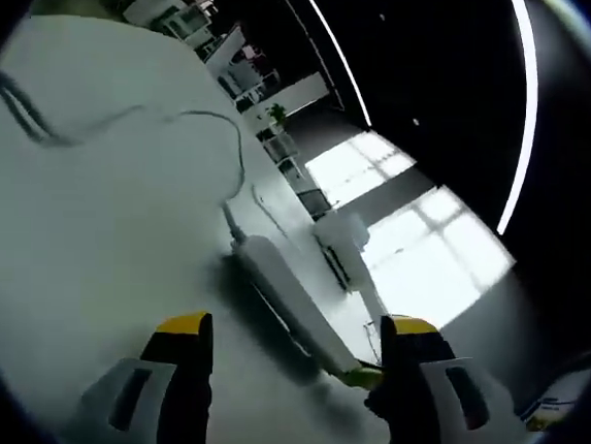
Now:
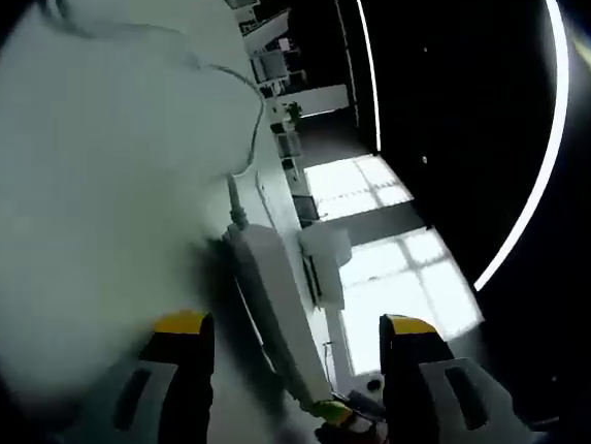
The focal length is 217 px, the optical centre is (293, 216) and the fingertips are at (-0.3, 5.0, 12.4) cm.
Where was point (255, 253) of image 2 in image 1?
[257, 261]
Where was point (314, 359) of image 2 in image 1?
[336, 340]
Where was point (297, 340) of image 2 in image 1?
[315, 327]
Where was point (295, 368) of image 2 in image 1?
[320, 349]
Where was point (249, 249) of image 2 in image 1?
[251, 259]
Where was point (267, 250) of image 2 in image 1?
[267, 257]
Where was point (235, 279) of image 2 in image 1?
[252, 284]
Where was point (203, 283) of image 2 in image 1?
[223, 291]
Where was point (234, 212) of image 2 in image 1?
[232, 231]
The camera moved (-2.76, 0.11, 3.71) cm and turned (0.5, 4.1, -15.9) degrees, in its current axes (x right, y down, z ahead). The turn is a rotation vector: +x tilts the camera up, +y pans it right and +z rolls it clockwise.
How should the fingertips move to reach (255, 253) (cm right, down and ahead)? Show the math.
Same point in image 1: (257, 261)
Lens distortion: small
Corrected for the turn = (257, 261) rotated by (-0.5, -4.1, 15.9) degrees = (229, 250)
Parallax in x = 229 - 255 = -26 px
Pixels from centre = 229 - 293 = -64 px
Depth = (focal length * move right - pixels from centre * move ahead) / parallax = (217 * (-2.76) - (-64) * 3.71) / (-26) = (-598.92 - (-237.44)) / (-26) = -361.48 / (-26) = 13.9 cm
Right of the camera = (x - centre x) * depth / focal length = (255 - 293) * 13.9 / 217 = -2.4 cm
Down from the camera = (y - centre y) * depth / focal length = (253 - 216) * 13.9 / 217 = 2.4 cm
Offset = (right, down, depth) - fingertips = (-2.4, 2.4, 13.9) - (-0.3, 5.0, 12.4) = (-2.1, -2.6, 1.5) cm
Between the fingers? no
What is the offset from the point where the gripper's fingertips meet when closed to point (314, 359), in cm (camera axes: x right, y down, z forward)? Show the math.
Same point in image 1: (336, 340)
Lens distortion: too large to triangulate
Estimated depth ≈ 15.2 cm
Right of the camera ≈ 1.7 cm
Down from the camera ≈ 12.0 cm
Offset = (right, down, depth) - fingertips = (1.7, 12.0, 15.2) - (-0.3, 5.0, 12.4) = (2.0, 7.0, 2.8) cm
Between the fingers? no
